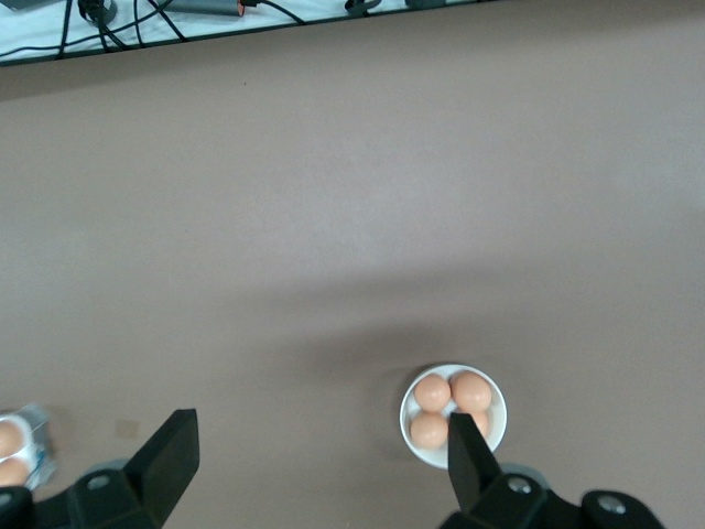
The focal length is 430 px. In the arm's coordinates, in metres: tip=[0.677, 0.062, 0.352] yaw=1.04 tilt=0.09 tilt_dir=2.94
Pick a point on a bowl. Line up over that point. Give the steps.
Bowl: at (496, 400)
Where the gripper would land: (353, 307)
Error right in the image: about 0.165 m
Error up in the image: about -0.107 m
Image right, in the arm's axes = (cos(yaw), sin(yaw)) = (cos(1.04), sin(1.04)) = (0.506, 0.862)
Image up, in the arm's axes = (-sin(yaw), cos(yaw)) = (-0.862, 0.506)
Move = error right * image right + error up * image up = 0.165 * (0.506, 0.862) + (-0.107) * (-0.862, 0.506) = (0.176, 0.088) m
New position = tip + move = (0.677, 0.062) + (0.176, 0.088) = (0.853, 0.150) m
Length of the move = sqrt(0.176^2 + 0.088^2) = 0.197 m
Lined up to begin with (within 0.02 m)? 0.197 >= 0.02, so no
